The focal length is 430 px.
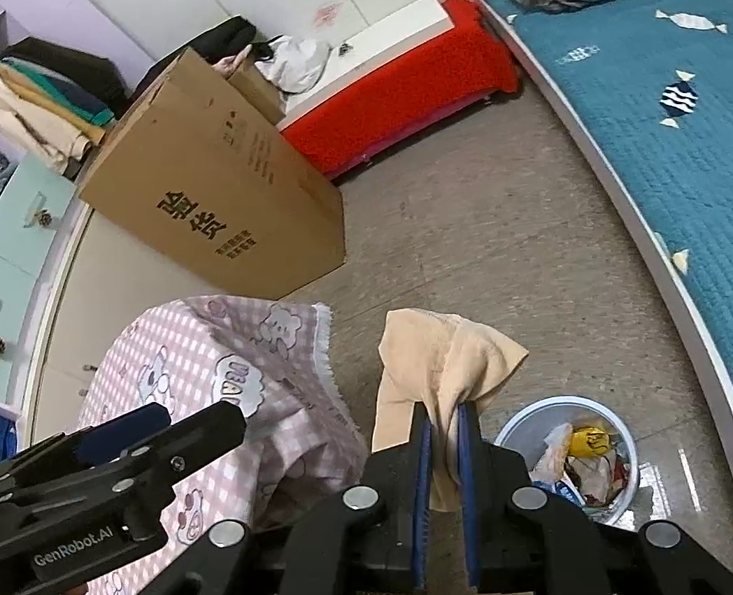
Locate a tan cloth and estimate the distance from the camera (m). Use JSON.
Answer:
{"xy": [443, 362], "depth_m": 0.121}

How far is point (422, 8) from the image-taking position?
125.0 cm

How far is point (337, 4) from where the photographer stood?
132.7 centimetres

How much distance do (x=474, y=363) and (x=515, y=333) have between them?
936mm

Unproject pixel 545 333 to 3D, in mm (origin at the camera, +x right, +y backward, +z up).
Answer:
(416, -945, -85)

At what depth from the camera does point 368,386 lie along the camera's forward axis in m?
1.178

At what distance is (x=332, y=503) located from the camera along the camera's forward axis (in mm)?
78

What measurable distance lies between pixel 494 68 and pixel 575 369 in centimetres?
98.7

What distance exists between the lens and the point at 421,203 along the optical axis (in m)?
1.366

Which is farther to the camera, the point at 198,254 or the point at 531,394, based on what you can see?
the point at 198,254

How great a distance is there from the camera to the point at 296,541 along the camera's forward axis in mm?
67

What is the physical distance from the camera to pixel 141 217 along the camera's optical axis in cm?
116.7

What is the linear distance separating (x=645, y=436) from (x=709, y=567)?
2.861 ft

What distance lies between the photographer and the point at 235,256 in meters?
1.372

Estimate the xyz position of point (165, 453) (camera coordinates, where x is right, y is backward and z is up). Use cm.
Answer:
(-6.8, -12.5, -5.0)

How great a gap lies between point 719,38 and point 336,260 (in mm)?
1271

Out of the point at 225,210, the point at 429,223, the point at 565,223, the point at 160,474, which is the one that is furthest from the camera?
the point at 429,223

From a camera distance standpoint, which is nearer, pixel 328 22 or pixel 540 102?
pixel 540 102
